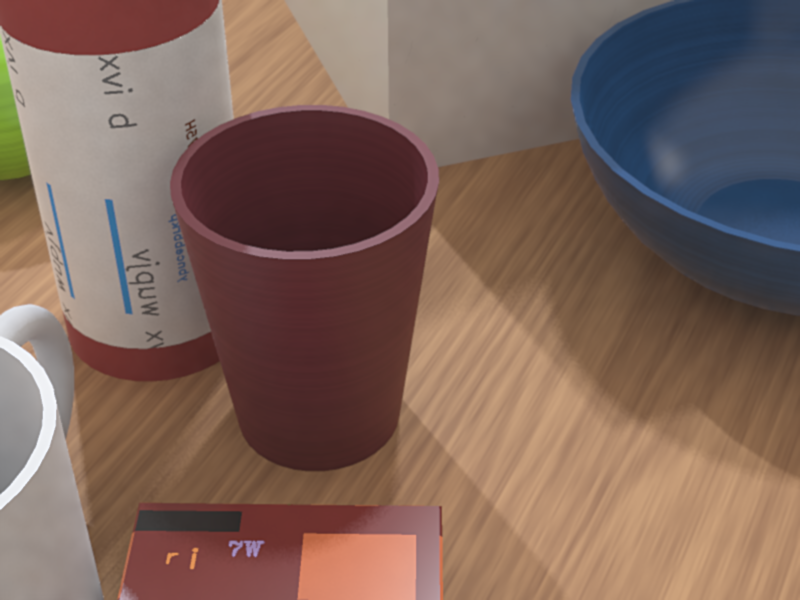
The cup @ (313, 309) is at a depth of 0.35 metres.
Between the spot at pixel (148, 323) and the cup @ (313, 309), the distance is 0.09 metres.
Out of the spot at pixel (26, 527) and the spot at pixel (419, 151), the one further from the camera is the spot at pixel (419, 151).
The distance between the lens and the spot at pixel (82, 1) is 0.35 metres.
